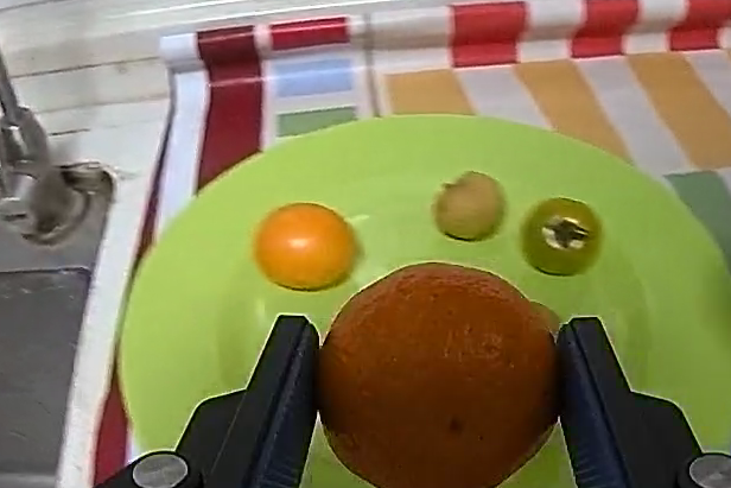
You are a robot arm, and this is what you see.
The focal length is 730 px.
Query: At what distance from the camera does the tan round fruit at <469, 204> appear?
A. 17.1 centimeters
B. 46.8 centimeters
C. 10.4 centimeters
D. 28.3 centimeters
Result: D. 28.3 centimeters
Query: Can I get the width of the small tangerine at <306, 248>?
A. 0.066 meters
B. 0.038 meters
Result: B. 0.038 meters
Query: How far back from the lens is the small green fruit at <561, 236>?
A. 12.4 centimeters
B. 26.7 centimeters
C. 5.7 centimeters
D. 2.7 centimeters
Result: B. 26.7 centimeters
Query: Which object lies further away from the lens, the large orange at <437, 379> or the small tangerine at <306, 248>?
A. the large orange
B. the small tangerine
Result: B. the small tangerine
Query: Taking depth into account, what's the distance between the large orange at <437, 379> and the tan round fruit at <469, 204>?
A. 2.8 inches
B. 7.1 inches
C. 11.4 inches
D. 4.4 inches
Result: B. 7.1 inches
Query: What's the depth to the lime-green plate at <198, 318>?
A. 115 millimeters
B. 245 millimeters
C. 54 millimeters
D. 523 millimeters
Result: B. 245 millimeters
